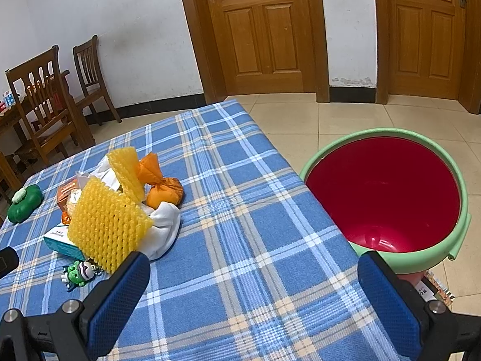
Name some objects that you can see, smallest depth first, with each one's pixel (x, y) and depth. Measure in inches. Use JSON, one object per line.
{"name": "yellow foam fruit net", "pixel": [107, 224], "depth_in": 8.1}
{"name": "green cartoon figurine", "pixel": [76, 274], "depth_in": 8.2}
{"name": "yellow foam fruit net", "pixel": [124, 161], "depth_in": 8.8}
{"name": "teal and white box", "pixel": [56, 239], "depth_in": 8.9}
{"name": "white cloth", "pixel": [160, 237], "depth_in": 9.0}
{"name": "orange plastic bag", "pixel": [169, 190], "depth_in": 10.7}
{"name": "green and red bucket", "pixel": [397, 194], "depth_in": 16.4}
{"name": "wooden chair", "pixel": [91, 81], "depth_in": 78.3}

